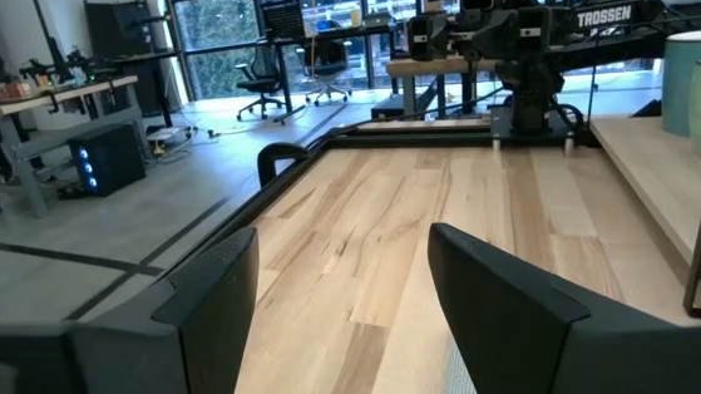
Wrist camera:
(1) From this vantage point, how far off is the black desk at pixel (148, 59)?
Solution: 4027 millimetres
